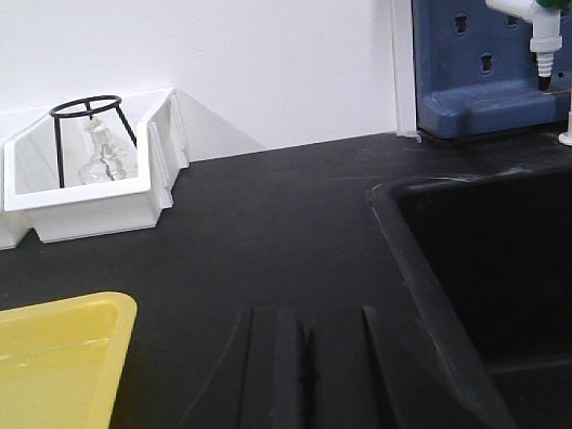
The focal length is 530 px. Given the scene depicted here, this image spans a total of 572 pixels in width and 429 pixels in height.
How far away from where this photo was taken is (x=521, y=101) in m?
0.649

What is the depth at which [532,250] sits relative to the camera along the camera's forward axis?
2.099 ft

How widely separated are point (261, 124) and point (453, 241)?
0.323 meters

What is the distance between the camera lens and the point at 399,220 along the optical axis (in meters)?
0.501

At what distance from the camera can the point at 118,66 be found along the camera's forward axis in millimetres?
737

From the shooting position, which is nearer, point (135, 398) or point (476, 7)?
point (135, 398)

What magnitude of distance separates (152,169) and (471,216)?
1.219 feet

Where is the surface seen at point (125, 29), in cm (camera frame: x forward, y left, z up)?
(71.6, 21.3, 24.5)

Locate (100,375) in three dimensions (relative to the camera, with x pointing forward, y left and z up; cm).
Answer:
(34.6, 11.7, -10.2)

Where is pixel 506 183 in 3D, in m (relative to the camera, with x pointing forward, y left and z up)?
(0.586, -0.244, 0.034)

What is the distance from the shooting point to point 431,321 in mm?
363

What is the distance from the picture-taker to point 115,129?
660mm

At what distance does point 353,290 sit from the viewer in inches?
16.38

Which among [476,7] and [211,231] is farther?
[476,7]

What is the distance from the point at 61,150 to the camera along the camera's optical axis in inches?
25.19

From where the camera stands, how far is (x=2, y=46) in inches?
28.34

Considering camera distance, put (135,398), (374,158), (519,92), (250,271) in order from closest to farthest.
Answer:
1. (135,398)
2. (250,271)
3. (374,158)
4. (519,92)

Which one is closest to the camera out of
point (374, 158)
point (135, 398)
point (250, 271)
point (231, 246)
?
point (135, 398)

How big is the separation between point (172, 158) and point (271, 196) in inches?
7.19

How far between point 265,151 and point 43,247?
291mm

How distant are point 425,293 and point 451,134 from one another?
31.9 centimetres

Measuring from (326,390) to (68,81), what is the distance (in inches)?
29.54
